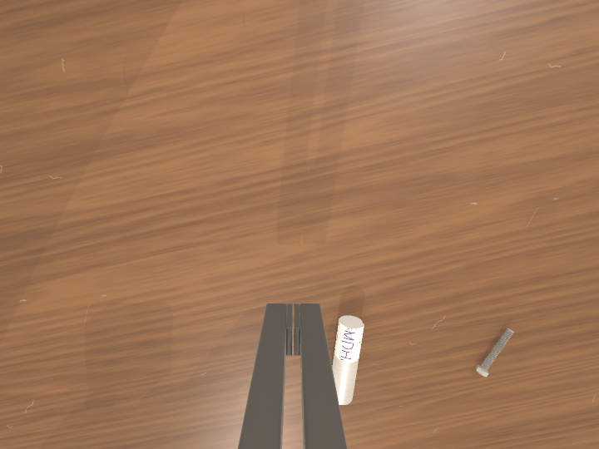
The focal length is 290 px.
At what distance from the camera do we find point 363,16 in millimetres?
135

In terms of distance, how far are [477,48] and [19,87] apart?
0.22 metres

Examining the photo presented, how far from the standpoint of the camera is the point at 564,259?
0.17 metres

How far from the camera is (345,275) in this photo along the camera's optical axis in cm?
16.4

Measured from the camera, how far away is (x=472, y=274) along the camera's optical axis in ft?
0.55

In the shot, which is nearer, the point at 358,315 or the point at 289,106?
the point at 289,106

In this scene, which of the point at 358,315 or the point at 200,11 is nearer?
the point at 200,11

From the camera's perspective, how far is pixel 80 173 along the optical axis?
148 mm

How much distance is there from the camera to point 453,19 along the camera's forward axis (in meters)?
0.14

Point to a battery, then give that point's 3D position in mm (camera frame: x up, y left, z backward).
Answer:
(347, 357), at (-74, -27, -160)

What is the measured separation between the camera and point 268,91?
0.464 ft

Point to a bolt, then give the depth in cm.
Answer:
(494,353), 17.4 cm

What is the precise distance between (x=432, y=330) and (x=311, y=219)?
0.10m

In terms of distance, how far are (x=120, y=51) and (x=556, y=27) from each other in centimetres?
20.8

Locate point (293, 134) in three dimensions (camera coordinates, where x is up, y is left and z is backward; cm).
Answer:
(4.6, 0.3, -14.6)

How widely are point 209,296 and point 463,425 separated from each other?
18.6cm

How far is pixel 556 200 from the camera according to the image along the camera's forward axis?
0.518 feet

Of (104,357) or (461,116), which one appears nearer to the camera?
(461,116)

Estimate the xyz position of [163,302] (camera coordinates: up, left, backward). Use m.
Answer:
(-0.044, 0.078, -0.165)
